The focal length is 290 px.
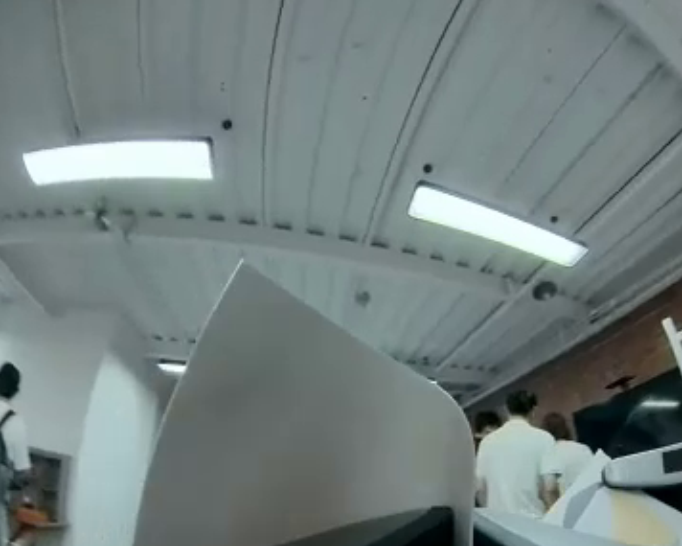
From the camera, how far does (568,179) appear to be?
1.608 m

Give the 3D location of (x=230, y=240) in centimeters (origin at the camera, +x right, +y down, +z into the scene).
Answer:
(-78.7, -24.8, 223.6)

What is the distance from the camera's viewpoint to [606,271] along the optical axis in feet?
6.786

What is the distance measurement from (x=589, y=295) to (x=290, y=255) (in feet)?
9.663

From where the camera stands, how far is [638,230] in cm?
167.1

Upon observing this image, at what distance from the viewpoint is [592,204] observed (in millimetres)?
1670

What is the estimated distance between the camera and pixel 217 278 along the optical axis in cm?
286.5

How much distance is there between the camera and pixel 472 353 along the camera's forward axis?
360.3 cm

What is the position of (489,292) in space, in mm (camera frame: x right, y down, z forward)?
(1262, 118, 2314)

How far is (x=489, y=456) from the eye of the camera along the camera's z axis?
45.50 inches

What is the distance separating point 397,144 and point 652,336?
265.6cm

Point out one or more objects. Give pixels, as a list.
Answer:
- cloth (307, 426)

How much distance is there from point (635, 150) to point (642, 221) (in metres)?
0.730

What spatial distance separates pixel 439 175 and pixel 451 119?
14.52 inches

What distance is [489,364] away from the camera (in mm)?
3875

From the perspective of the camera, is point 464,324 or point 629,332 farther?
point 464,324

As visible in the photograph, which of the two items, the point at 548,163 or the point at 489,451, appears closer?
the point at 489,451

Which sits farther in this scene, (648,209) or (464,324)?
(464,324)
